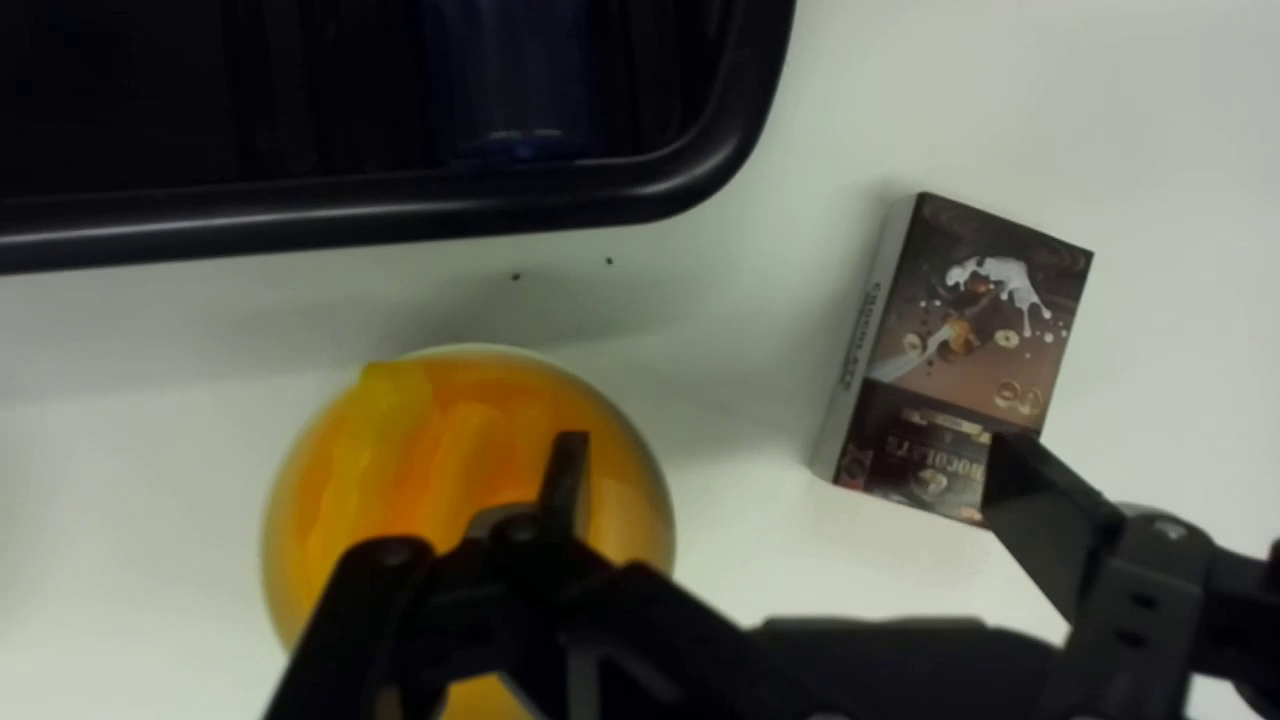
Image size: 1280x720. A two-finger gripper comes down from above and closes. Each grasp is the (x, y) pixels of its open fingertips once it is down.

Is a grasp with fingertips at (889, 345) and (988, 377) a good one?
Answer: No

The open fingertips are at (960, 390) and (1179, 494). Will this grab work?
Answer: No

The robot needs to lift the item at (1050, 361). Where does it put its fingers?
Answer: [[815, 321], [1056, 400]]

